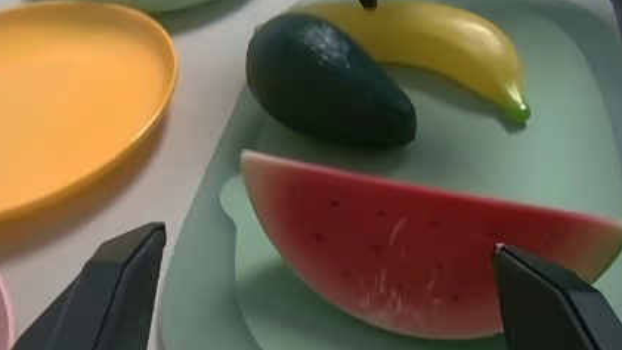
Q: In this photo, which way should my eyes move to go from the yellow banana located at column 446, row 40 to the avocado located at column 315, row 80, right or left?
A: Left
Q: With zero at the image's left edge, would a horizontal ruler reading at the yellow banana located at column 446, row 40 exceed one at the avocado located at column 315, row 80?
A: Yes
Q: Scanning this image left to right, as in English, would you reach the yellow plate located at column 3, row 111 before or after the centre?
A: Before
